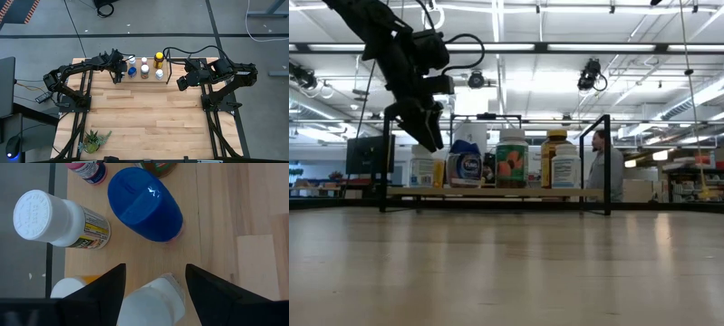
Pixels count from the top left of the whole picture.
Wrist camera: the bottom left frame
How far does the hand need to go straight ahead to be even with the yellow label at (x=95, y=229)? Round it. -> 7 cm
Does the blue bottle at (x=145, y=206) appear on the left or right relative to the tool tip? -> left
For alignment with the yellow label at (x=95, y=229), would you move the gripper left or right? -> left
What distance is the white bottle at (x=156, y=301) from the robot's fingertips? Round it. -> 2 cm
